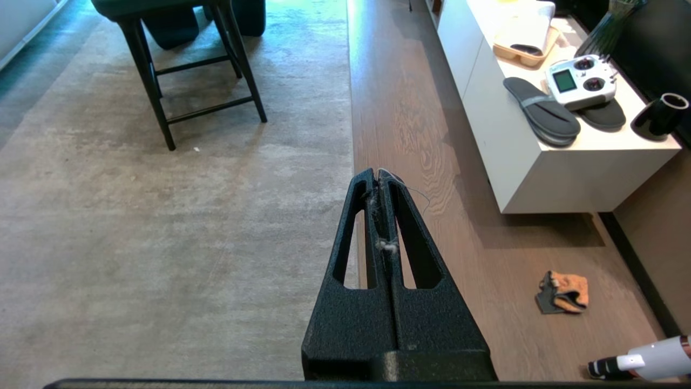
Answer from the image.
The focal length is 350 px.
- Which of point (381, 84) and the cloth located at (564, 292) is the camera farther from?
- Point (381, 84).
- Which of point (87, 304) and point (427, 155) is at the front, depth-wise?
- Point (87, 304).
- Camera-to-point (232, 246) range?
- 1.18 m.
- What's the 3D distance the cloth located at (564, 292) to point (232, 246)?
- 1.06 m.
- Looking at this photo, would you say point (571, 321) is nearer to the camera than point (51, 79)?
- Yes.
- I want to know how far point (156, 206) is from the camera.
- 1.27 m.
